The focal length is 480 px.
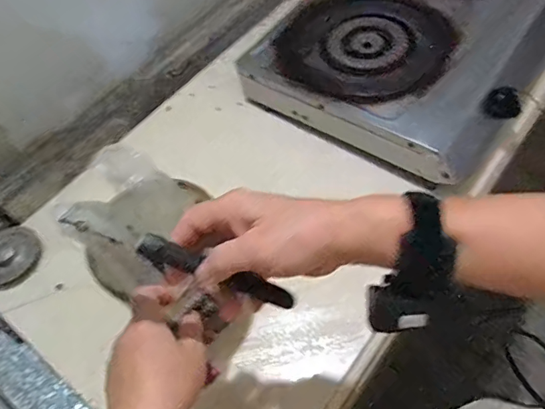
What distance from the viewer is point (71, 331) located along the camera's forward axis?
0.623m

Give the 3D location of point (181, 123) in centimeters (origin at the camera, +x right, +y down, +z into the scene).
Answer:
(-14.4, -13.3, 79.9)

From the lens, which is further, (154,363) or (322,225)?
(154,363)

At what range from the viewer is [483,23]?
73.9 cm

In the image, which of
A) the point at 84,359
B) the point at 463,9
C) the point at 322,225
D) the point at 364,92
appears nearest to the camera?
the point at 322,225

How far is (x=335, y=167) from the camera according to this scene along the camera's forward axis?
0.710m

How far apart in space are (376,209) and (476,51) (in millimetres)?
547

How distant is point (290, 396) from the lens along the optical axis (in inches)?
20.95

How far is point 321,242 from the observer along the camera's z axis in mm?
295

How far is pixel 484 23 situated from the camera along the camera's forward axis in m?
0.739

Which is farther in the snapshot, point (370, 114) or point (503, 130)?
point (503, 130)

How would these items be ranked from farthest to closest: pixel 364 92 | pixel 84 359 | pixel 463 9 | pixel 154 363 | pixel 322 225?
pixel 463 9, pixel 364 92, pixel 84 359, pixel 154 363, pixel 322 225

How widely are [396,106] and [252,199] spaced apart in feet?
1.302

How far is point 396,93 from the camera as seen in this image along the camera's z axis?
661 millimetres

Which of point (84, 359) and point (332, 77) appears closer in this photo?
point (84, 359)

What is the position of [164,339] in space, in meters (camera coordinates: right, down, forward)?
(-0.078, 0.100, 0.369)

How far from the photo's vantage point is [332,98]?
26.38 inches

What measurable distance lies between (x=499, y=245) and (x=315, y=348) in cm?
30.6

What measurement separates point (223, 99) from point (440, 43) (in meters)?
0.357

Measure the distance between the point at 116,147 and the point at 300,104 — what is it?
0.333 metres

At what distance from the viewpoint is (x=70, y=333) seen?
0.621 m

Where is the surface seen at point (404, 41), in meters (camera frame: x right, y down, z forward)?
(0.206, -0.251, 0.718)

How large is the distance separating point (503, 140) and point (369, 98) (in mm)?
221
